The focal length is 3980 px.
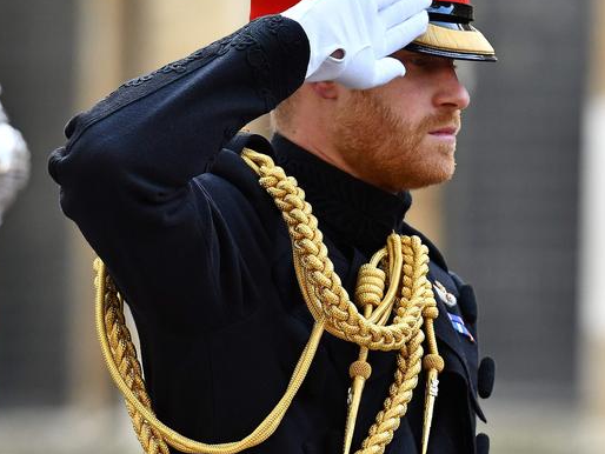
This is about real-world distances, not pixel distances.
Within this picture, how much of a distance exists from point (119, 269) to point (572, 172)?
1902cm

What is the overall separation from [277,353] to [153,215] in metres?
0.63

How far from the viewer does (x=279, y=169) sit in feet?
20.5

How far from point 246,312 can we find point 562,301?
18881 millimetres

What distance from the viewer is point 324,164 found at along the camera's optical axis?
21.0 ft

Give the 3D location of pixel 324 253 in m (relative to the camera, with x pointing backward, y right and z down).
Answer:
(-6.09, 0.03, 0.04)

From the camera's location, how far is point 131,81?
5703 mm

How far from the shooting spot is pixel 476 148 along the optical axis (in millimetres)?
24746

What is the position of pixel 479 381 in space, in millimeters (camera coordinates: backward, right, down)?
(-6754, 301, 263)

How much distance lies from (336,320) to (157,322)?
379 millimetres

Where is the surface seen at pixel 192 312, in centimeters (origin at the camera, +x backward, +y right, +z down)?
(-575, -16, 12)

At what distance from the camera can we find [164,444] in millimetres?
6072

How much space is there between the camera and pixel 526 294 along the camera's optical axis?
24.7 m

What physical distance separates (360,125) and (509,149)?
18.5 m

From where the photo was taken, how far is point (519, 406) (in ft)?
79.8

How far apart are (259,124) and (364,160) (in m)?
14.1

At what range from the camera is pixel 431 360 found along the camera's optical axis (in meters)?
6.36

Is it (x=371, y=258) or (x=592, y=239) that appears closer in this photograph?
(x=371, y=258)

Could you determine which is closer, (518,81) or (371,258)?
(371,258)

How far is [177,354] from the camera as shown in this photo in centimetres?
592

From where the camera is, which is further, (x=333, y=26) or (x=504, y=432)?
(x=504, y=432)
